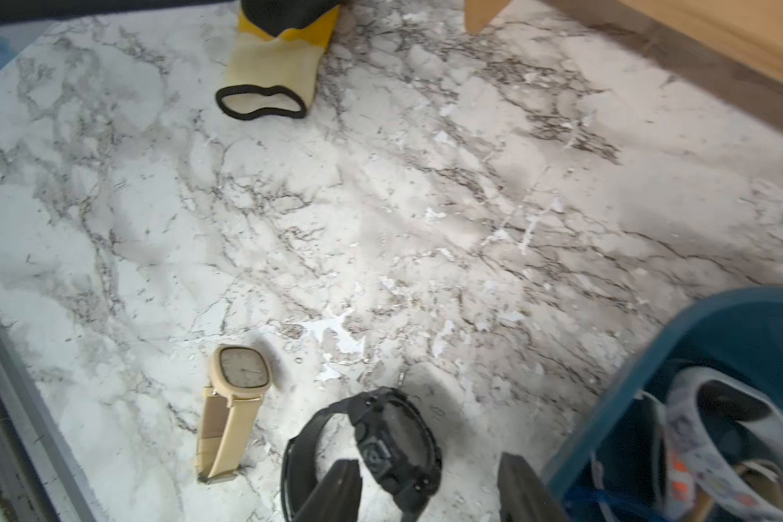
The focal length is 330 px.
Where is the black watch at pixel column 398, row 449 left-right relative to the gripper fingers, and how far?
=> 0.009m left
How far away along the pointing direction is the black watch at pixel column 398, row 449 from the gripper fingertips?
(A) 0.038m
(B) 0.019m
(C) 0.009m
=> A
